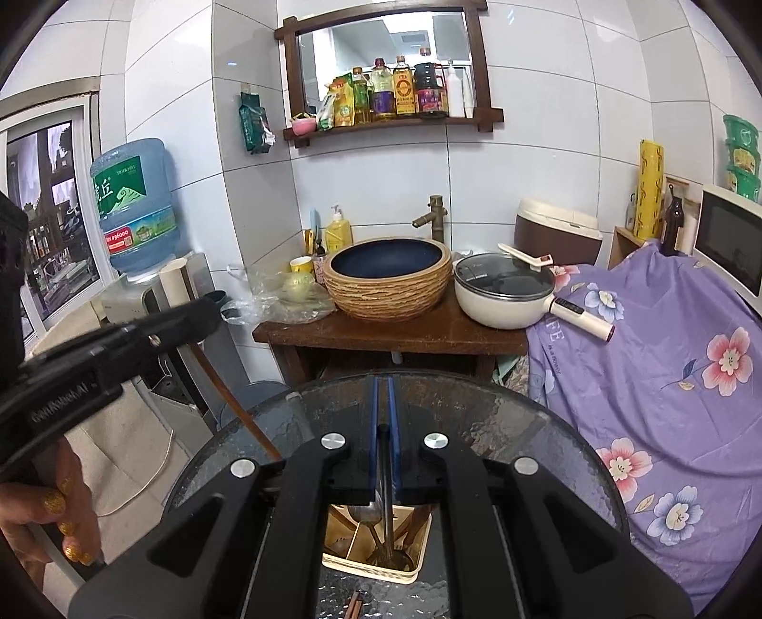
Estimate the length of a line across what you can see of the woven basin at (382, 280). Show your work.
Real size ≈ 34.5 cm
Opposite edges: (325, 281), (449, 278)
Apparent size = √((449 − 325)² + (281 − 278)²) = 124 px
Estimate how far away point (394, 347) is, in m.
0.760
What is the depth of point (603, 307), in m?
0.574
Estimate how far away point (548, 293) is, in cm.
64.9
